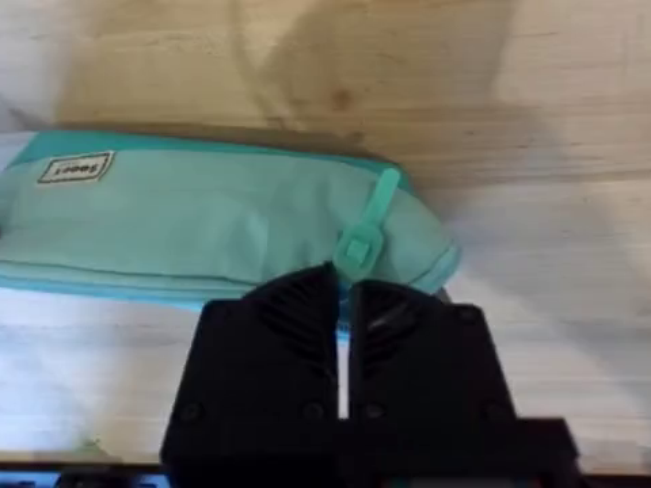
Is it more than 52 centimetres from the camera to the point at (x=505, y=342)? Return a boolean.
False

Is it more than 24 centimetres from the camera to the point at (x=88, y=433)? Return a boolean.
True

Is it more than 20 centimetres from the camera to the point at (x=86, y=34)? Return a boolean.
True

